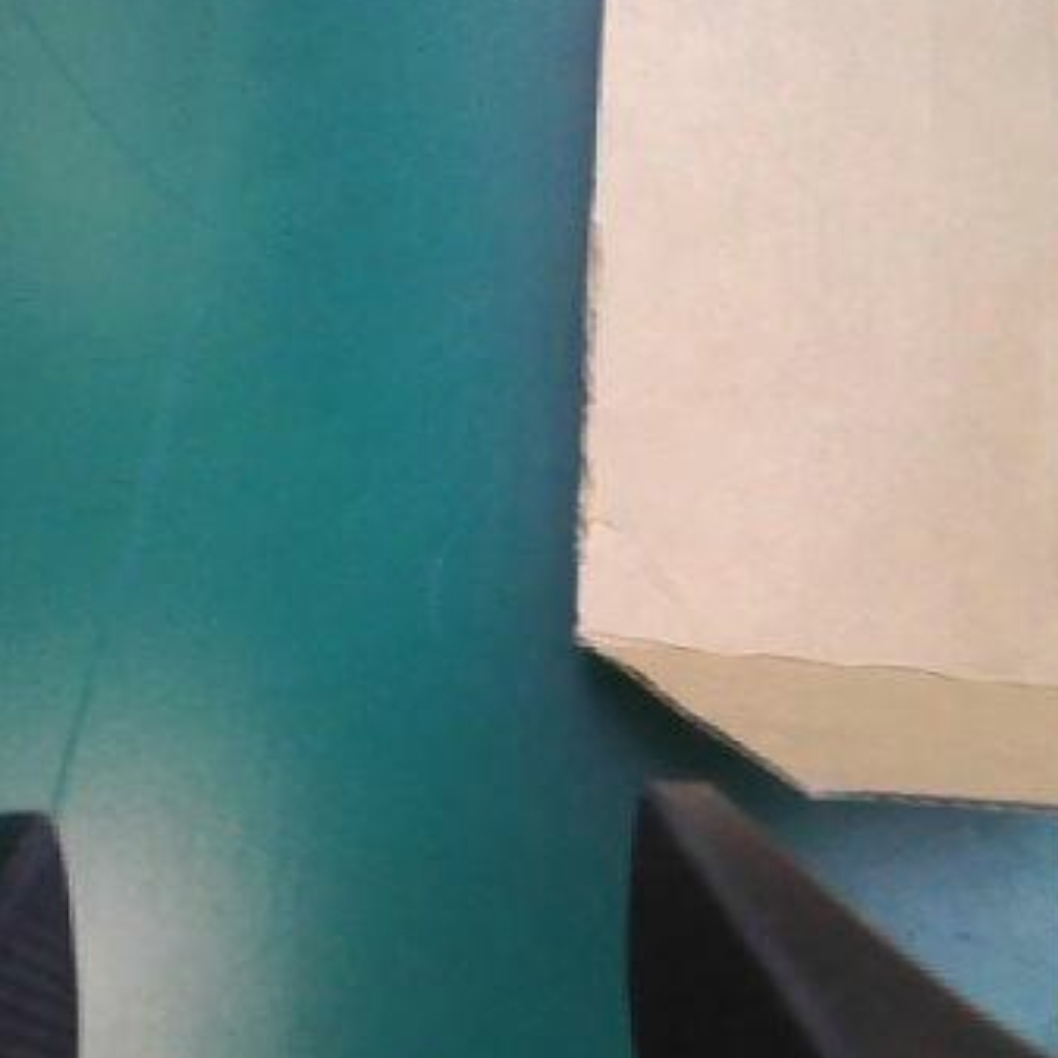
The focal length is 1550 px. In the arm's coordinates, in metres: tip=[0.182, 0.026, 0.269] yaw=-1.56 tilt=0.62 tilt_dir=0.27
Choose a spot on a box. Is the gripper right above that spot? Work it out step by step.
Box: at (842, 302)
Spot straight below the gripper: (534, 886)
Error right in the image ~ 0.071 m
Error up in the image ~ 0.117 m
Image right, in the arm's axes = (cos(yaw), sin(yaw)) = (cos(-1.56), sin(-1.56)) = (0.011, -1.000)
Image up, in the arm's axes = (-sin(yaw), cos(yaw)) = (1.000, 0.011)
Move = error right * image right + error up * image up = 0.071 * (0.011, -1.000) + 0.117 * (1.000, 0.011) = (0.118, -0.070) m
Goal = tip + move = (0.182, 0.026) + (0.118, -0.070) = (0.300, -0.044) m
Distance to move = sqrt(0.118**2 + (-0.070)**2) = 0.137 m
Lined up (within 0.02 m)? 0.137 >= 0.02, so no
